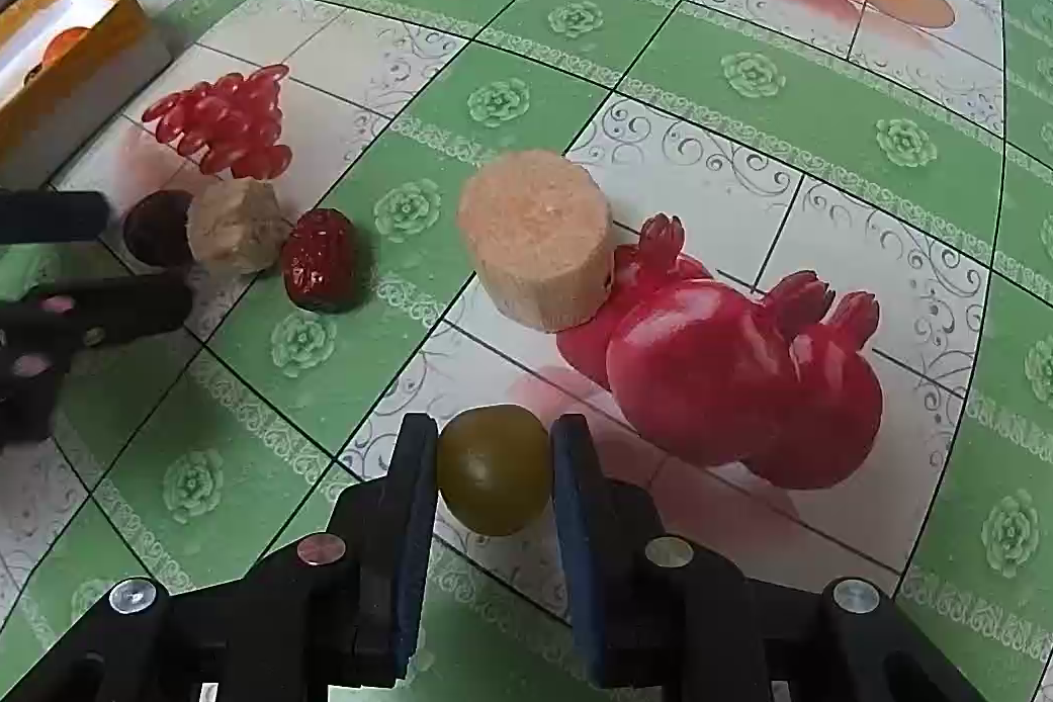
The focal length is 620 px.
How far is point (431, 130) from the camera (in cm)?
19.9
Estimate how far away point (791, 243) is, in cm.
15.7
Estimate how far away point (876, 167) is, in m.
0.165
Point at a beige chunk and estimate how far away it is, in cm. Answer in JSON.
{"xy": [533, 220], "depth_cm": 14.1}
